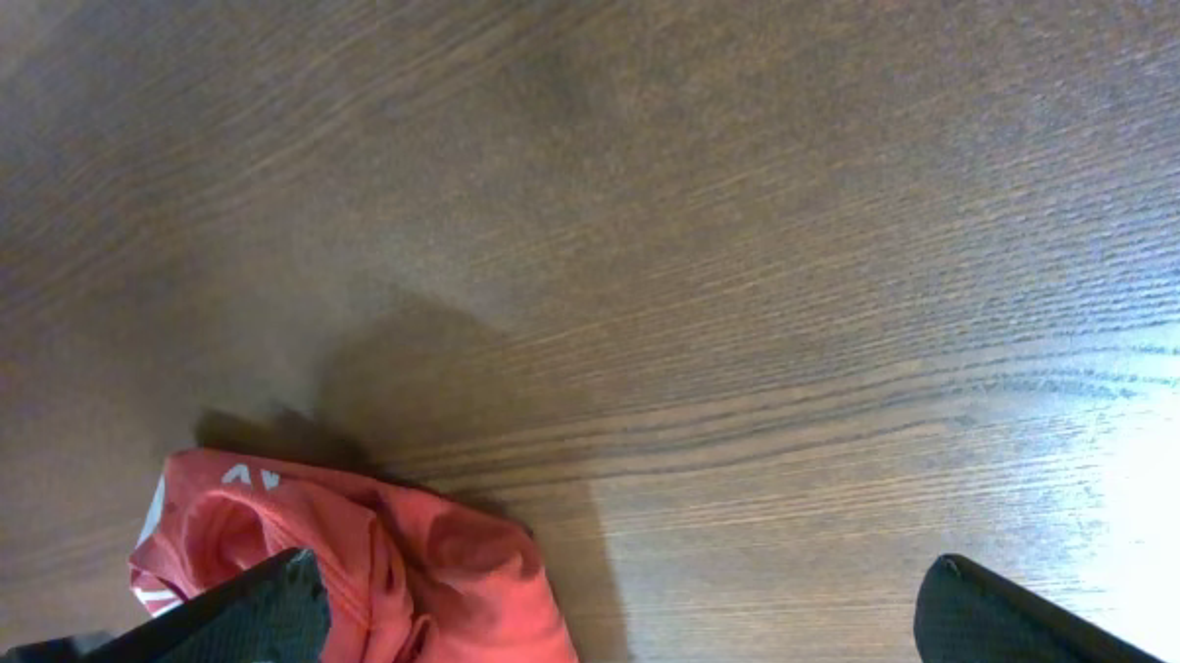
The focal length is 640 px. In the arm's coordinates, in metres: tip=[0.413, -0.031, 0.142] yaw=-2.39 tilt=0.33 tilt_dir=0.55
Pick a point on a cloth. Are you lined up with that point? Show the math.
Cloth: pixel (445, 636)
Spot straight below the gripper: (760, 306)
Error right in the image ≈ -0.120 m
Error up in the image ≈ -0.153 m
Image right, in the arm's axes = (cos(yaw), sin(yaw)) = (cos(-2.39), sin(-2.39)) = (-0.731, -0.683)
Image up, in the arm's axes = (-sin(yaw), cos(yaw)) = (0.683, -0.731)
Move = error right × image right + error up × image up = -0.120 × (-0.731, -0.683) + (-0.153) × (0.683, -0.731) = (-0.017, 0.194) m
New position = tip + move = (0.413, -0.031) + (-0.017, 0.194) = (0.396, 0.163) m
Distance to move = √((-0.017)² + 0.194²) = 0.195 m
Lined up (within 0.02 m)? 0.195 ≥ 0.02, so no
